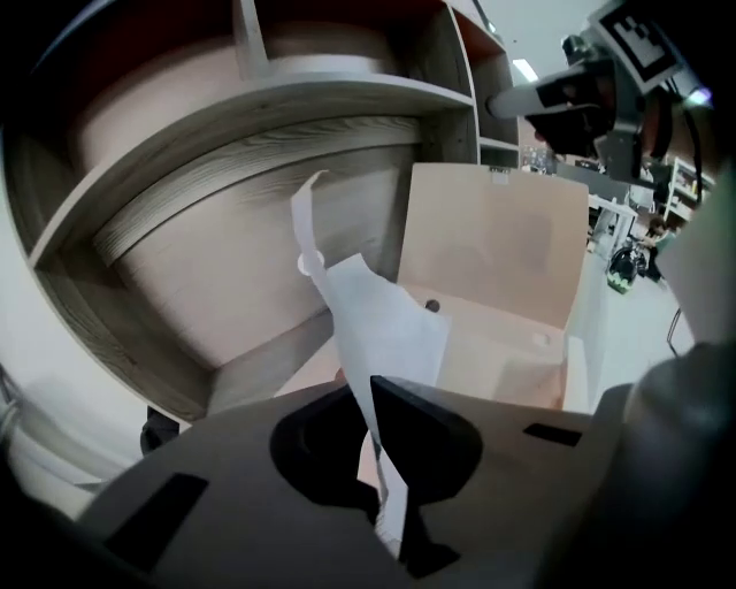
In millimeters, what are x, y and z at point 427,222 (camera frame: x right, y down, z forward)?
(106, -129, 297)

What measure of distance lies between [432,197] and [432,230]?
2.42 inches

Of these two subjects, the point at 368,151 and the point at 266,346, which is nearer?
the point at 368,151

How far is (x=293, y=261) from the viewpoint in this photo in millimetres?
283

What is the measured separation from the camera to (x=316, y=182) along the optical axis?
239 mm

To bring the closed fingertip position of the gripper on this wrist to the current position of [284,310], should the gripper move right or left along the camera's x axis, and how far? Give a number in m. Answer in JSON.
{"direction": "left", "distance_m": 0.171}

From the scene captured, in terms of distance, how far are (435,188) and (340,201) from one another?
0.171m

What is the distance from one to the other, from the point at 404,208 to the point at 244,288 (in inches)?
13.61

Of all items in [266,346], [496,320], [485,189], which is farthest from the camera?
[266,346]

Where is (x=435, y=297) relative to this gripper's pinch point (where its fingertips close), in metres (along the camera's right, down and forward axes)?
(0.119, -0.045, 0.211)

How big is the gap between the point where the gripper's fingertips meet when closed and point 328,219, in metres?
0.259

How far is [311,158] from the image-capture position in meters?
0.215

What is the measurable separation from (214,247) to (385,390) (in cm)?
28.9

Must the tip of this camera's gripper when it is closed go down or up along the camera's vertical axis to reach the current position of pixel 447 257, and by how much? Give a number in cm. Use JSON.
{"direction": "up", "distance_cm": 11.8}

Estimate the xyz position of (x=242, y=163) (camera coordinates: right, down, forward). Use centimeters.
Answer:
(-16.9, -17.2, 16.8)

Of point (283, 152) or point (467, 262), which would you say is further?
point (467, 262)

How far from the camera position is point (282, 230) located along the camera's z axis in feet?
0.817

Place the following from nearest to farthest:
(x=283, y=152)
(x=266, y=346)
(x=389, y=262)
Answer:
(x=283, y=152) < (x=266, y=346) < (x=389, y=262)

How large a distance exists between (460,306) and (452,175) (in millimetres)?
237

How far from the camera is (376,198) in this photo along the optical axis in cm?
30.7

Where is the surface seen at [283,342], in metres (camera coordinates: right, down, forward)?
(-0.173, 0.100, 0.323)

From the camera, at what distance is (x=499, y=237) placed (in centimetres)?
23.9

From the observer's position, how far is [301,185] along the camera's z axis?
9.08 inches

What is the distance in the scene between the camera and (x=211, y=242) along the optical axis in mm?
196

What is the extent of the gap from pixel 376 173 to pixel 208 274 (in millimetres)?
331

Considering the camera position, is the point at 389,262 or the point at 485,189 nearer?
the point at 485,189

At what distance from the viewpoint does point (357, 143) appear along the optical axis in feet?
0.764
